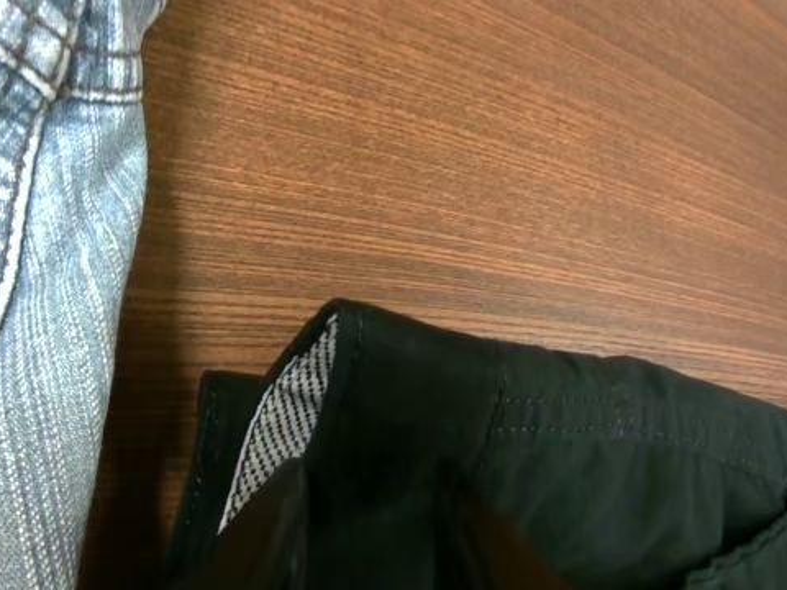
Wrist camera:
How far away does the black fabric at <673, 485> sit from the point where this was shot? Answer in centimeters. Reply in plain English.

That's 16.1 centimeters.

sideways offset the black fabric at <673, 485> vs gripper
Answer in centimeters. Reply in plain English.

Something like 9.1 centimeters right.

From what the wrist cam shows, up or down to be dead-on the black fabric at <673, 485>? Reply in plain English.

Down, toward the black fabric at <673, 485>.

